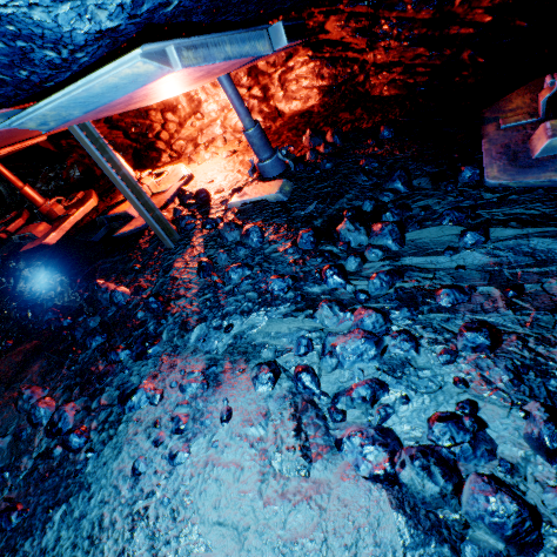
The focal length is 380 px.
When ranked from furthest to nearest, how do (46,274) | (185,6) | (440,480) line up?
(46,274) → (185,6) → (440,480)

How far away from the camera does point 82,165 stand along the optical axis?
9.39m

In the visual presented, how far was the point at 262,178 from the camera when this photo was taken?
206 inches

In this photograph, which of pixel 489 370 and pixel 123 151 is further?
pixel 123 151

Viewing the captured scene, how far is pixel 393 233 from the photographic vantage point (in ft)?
11.3

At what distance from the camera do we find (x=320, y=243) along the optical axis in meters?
3.83

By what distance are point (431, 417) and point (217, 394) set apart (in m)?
1.53

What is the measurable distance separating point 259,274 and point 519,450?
243cm

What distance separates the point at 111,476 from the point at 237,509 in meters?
1.08

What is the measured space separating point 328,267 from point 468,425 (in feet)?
5.41

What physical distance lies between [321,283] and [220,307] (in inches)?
39.3

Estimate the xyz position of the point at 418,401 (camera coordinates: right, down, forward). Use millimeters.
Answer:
(866, 762, 2395)

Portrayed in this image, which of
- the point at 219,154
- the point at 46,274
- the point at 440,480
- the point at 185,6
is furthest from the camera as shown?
the point at 219,154

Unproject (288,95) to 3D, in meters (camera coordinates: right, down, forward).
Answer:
(0.16, -3.26, 6.65)

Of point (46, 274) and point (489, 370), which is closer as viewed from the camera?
point (489, 370)

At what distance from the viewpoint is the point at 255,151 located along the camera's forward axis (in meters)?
4.88

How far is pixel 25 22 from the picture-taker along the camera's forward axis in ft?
6.08

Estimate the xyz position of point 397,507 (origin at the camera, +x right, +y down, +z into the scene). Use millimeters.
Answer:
(606, 1173, 1985)

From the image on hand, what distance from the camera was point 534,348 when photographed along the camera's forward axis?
2331 millimetres

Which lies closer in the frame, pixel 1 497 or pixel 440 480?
pixel 440 480

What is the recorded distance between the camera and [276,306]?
3408 millimetres

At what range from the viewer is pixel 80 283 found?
5121 millimetres

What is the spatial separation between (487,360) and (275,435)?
142cm
